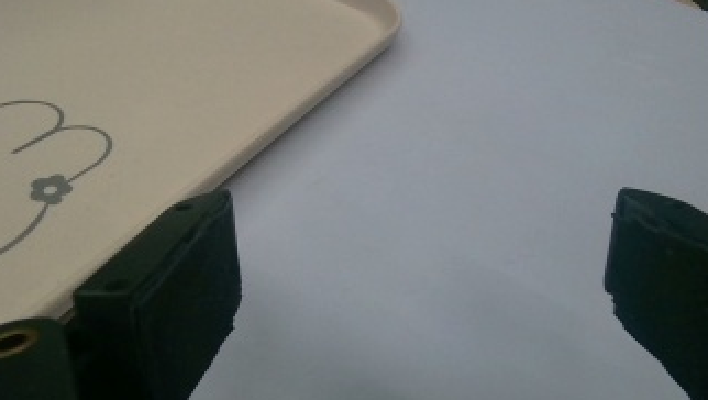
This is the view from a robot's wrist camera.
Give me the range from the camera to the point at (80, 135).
170 millimetres.
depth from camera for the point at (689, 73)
296 millimetres.
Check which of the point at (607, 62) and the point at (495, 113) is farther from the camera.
The point at (607, 62).
